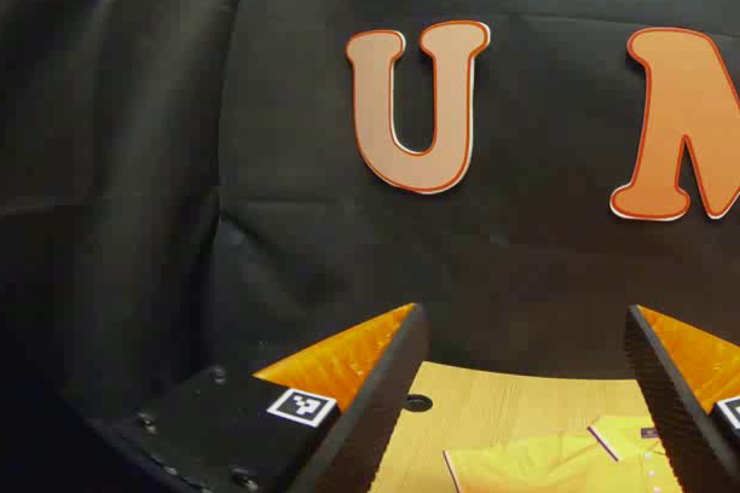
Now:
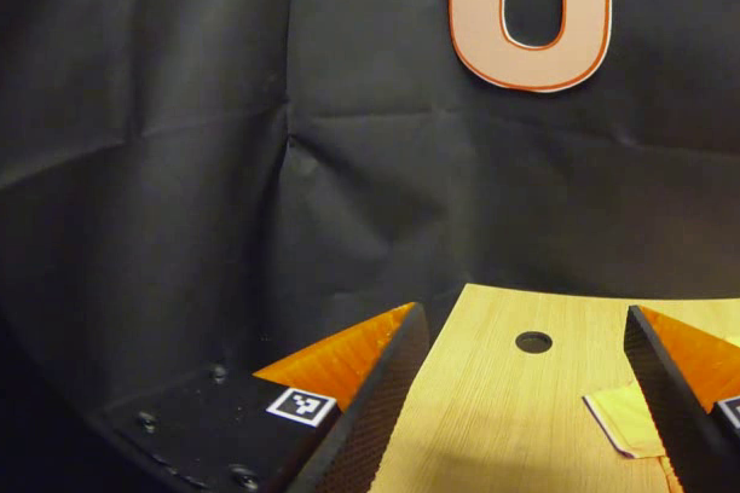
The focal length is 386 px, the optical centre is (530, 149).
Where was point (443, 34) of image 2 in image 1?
[348, 133]
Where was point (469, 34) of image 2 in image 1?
[367, 136]
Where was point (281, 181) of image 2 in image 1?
[213, 251]
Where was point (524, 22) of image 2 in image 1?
[408, 128]
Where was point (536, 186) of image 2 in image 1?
[422, 274]
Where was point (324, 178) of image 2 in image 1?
[250, 250]
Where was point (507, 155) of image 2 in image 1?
[396, 245]
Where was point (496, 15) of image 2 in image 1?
[386, 120]
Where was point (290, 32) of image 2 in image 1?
[223, 124]
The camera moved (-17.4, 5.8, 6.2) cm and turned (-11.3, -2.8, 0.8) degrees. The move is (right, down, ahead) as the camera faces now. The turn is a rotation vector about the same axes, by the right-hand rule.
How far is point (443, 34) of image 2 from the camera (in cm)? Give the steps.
Match in image 1: (348, 133)
Lens distortion: too large to triangulate
Estimated depth ≈ 62.7 cm
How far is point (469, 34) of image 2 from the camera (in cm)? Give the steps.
Match in image 1: (367, 136)
Lens distortion: too large to triangulate
Estimated depth ≈ 61.1 cm
